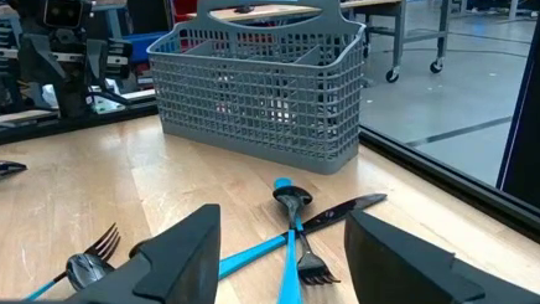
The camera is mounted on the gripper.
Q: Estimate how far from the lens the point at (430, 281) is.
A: 0.07 metres
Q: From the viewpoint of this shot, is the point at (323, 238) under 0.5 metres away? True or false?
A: True
